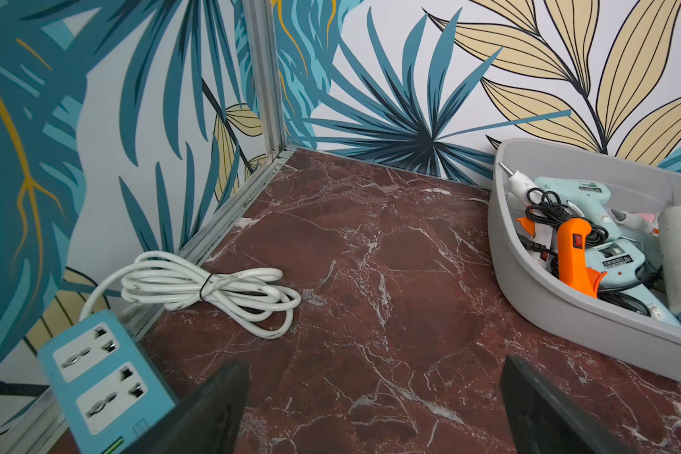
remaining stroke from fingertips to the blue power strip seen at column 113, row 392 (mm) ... 61
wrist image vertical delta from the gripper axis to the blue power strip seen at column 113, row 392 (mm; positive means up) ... -114
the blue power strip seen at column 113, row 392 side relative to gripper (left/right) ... left
